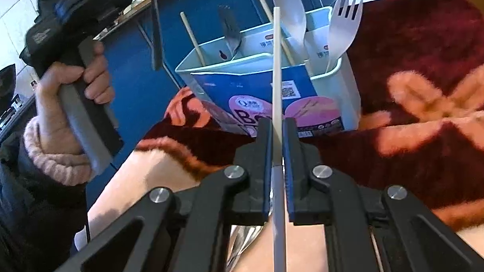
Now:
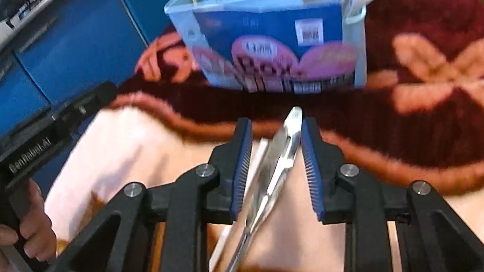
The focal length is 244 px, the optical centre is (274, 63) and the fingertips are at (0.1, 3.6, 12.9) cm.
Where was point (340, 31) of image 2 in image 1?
[312, 88]
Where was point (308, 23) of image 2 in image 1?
[283, 83]
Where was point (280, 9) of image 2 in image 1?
[256, 74]
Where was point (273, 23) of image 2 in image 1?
[254, 84]
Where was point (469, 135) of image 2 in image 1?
[452, 174]
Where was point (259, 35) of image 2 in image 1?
[245, 94]
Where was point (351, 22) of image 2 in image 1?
[326, 76]
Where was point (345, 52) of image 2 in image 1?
[325, 103]
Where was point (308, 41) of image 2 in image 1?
[287, 97]
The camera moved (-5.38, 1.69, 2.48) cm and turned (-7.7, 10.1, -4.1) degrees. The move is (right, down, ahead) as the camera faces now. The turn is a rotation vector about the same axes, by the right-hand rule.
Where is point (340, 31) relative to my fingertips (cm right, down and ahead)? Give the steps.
Same point in image 1: (312, 88)
Lens distortion: small
Corrected for the turn = (312, 88) rotated by (7.7, -10.1, 4.1) degrees = (268, 56)
Parallax in x = 268 - 340 = -72 px
Pixels from centre = 268 - 274 = -6 px
Depth = (focal length * move right - pixels from centre * move ahead) / parallax = (244 * (-5.38) - (-6) * 2.48) / (-72) = (-1312.72 - (-14.88)) / (-72) = -1297.84 / (-72) = 18.0 cm
Right of the camera ~ 5.0 cm
Down from the camera ~ -2.5 cm
From the fingertips = (right, down, depth) - fingertips = (5.0, -2.5, 18.0) - (0.1, 3.6, 12.9) = (4.9, -6.1, 5.1) cm
Is that point where the fingertips would close? no
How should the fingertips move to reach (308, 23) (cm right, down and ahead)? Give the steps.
Same point in image 1: (283, 83)
Lens distortion: small
Corrected for the turn = (283, 83) rotated by (7.7, -10.1, 4.1) degrees = (239, 49)
Parallax in x = 239 - 308 = -69 px
Pixels from centre = 239 - 274 = -35 px
Depth = (focal length * move right - pixels from centre * move ahead) / parallax = (244 * (-5.38) - (-35) * 2.48) / (-69) = (-1312.72 - (-86.8)) / (-69) = -1225.92 / (-69) = 17.8 cm
Right of the camera = (x - centre x) * depth / focal length = (308 - 274) * 17.8 / 244 = 2.5 cm
Down from the camera = (y - centre y) * depth / focal length = (23 - 63) * 17.8 / 244 = -2.9 cm
From the fingertips = (right, down, depth) - fingertips = (2.5, -2.9, 17.8) - (0.1, 3.6, 12.9) = (2.4, -6.5, 4.9) cm
Is that point where the fingertips would close? no
